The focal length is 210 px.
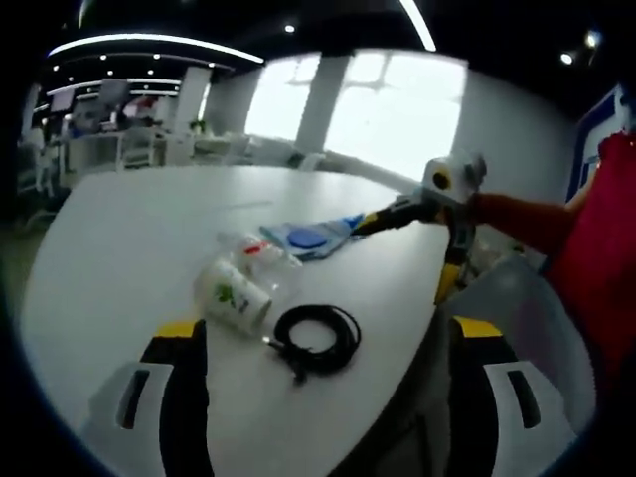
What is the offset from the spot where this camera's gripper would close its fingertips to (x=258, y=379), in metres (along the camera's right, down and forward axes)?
(-0.068, 0.101, 0.049)

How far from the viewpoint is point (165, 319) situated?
0.189 m

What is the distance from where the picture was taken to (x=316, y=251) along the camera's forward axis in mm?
447

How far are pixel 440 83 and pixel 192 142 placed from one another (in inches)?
136.72

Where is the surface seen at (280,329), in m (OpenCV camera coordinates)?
(-0.056, 0.117, 0.237)

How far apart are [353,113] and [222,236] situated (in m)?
2.910

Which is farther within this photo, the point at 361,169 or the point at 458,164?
the point at 361,169

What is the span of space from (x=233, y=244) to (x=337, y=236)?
0.280 metres

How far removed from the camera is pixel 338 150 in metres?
2.893

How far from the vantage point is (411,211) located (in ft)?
0.951

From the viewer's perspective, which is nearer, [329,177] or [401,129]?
[329,177]

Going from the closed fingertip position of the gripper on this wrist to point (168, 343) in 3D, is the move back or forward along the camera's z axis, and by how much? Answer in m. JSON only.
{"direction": "back", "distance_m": 0.062}

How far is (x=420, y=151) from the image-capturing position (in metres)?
2.227

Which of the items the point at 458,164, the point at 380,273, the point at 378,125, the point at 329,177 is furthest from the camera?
the point at 378,125

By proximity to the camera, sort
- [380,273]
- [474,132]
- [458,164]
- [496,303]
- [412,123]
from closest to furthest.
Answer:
[458,164], [496,303], [380,273], [474,132], [412,123]

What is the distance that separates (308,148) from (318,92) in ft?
3.160

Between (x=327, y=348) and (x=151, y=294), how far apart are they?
0.834 feet

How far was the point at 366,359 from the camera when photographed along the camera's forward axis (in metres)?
0.233

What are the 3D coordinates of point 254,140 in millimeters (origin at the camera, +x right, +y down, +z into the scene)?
(-1019, -1327, 2677)

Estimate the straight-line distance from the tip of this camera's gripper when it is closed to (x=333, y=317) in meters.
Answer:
0.170

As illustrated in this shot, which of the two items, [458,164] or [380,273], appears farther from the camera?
[380,273]

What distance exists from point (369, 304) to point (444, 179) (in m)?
0.233

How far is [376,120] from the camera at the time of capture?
2.470m

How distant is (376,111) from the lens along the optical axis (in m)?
2.432

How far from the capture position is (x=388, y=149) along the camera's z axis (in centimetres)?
247.4

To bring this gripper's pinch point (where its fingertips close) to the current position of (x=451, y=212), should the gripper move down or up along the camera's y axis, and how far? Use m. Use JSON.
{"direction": "up", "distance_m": 0.080}

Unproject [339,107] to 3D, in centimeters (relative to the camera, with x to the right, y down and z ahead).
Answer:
(19.0, -186.6, 272.8)
